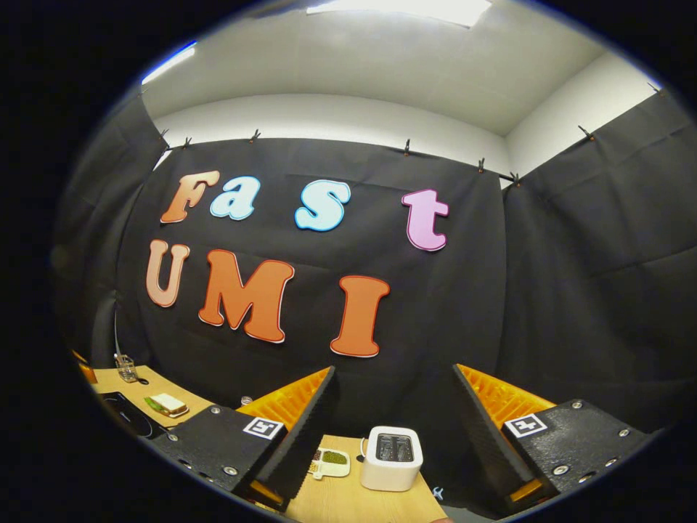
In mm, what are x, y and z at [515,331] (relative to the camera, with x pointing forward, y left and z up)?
(673, -614, -305)

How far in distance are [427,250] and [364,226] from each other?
241 mm

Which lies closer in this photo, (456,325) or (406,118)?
(456,325)

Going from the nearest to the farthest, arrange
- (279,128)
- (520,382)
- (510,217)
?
(520,382) < (510,217) < (279,128)

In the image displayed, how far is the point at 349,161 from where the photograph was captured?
0.889 m

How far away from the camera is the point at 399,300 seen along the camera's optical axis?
0.753 metres

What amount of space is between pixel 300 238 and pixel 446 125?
1781 millimetres

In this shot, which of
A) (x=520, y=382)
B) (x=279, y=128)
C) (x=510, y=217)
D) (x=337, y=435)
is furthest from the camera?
(x=279, y=128)

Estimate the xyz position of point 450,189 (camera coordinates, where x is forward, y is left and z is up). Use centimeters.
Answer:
(83.3, -40.0, 33.8)

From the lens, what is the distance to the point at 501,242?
2.544 feet

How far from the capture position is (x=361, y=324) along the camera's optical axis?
0.736 metres

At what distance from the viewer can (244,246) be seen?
78.9cm

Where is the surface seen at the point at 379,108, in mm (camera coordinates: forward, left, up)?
(1610, -186, 1509)

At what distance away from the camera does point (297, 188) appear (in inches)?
33.40

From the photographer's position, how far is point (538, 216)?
2.193ft

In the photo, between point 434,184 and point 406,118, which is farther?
point 406,118

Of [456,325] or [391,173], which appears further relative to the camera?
[391,173]

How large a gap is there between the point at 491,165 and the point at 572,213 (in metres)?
1.317

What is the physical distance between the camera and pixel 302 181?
2.815 ft

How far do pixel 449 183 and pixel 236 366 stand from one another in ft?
3.842

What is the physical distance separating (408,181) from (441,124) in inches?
53.46

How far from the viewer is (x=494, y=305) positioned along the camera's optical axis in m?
0.725

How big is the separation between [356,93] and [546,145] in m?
1.698
